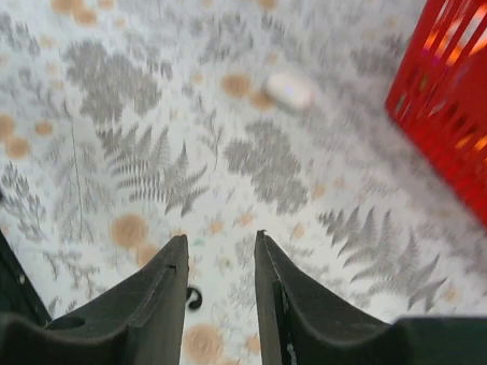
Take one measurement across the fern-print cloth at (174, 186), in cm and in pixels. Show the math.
True span ≈ 48.1 cm
Endpoints: (14, 248), (382, 108)
Span in pixels = √((382 - 14)² + (248 - 108)²) = 394 px
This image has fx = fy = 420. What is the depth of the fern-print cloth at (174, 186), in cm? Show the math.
Depth = focal length · true span / span in pixels = 420 · 48.1 / 394 = 51.3 cm
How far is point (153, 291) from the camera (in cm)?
9.3
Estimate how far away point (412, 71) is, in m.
0.46
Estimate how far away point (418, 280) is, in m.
0.47
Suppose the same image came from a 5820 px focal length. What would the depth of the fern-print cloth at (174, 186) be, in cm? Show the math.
Depth = focal length · true span / span in pixels = 5820 · 48.1 / 394 = 710.5 cm
